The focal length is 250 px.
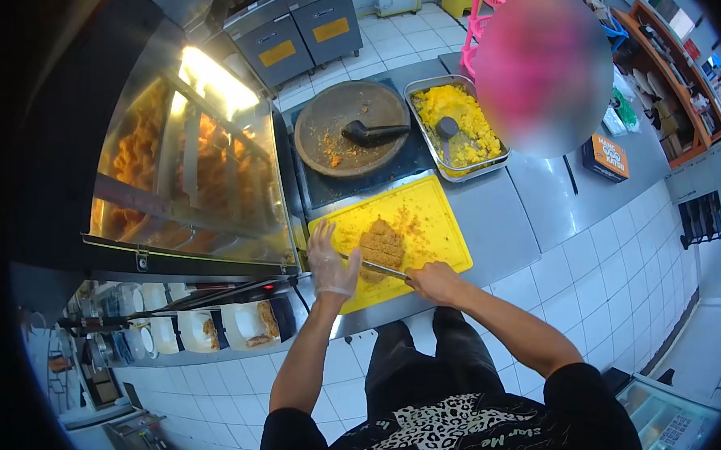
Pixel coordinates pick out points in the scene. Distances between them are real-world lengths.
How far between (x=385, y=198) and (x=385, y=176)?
0.061 m

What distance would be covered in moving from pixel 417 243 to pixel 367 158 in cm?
23.3

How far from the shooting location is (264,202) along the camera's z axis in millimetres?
482

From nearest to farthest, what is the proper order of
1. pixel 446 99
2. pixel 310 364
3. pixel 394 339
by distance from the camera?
pixel 310 364 < pixel 446 99 < pixel 394 339

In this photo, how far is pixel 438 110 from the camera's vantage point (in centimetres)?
57.9

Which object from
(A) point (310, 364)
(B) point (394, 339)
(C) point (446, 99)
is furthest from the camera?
(B) point (394, 339)

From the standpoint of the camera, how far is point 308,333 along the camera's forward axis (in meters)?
0.418

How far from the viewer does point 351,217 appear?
61.3cm

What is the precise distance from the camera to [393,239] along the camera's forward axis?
562mm

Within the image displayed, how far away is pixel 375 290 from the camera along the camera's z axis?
57.0cm

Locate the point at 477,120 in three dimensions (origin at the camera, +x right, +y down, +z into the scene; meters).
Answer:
(0.304, -0.283, 0.567)

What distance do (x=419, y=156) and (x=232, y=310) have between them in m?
0.656

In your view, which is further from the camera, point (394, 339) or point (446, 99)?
point (394, 339)

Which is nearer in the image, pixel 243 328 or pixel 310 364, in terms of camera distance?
pixel 310 364

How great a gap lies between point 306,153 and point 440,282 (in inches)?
17.15

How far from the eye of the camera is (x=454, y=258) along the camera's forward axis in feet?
1.769

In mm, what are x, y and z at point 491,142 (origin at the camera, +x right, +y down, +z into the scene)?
(336, -218, 560)

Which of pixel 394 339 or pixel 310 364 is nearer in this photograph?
pixel 310 364

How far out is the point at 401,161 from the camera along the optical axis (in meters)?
0.621

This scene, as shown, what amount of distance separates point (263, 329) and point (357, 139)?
1.831 ft

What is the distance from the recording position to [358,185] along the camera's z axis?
635mm

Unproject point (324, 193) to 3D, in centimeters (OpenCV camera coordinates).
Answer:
(-9.7, -8.3, 65.5)

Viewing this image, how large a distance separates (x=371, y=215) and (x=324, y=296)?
234 millimetres
